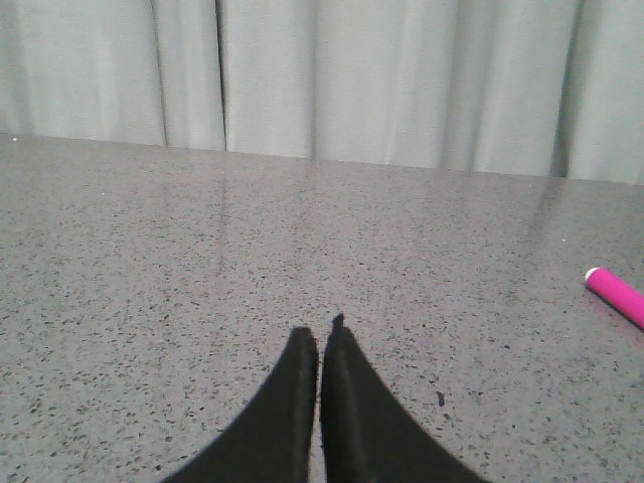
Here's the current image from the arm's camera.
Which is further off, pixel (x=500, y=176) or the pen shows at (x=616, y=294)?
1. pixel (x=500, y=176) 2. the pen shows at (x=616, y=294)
1.
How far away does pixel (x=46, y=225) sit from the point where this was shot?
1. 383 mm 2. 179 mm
1.
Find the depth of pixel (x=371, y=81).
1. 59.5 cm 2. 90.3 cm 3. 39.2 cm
1.
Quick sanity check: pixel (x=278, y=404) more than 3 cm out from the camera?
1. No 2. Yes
2.
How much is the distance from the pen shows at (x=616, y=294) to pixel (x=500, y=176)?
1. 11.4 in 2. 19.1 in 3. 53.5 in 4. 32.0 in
1.
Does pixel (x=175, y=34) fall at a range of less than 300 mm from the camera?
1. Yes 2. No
2.
